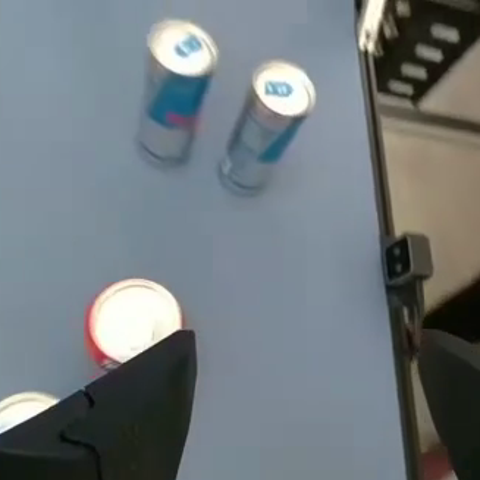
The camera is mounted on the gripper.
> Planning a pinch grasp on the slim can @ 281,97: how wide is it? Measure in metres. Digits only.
0.051
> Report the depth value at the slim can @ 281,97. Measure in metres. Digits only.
0.381
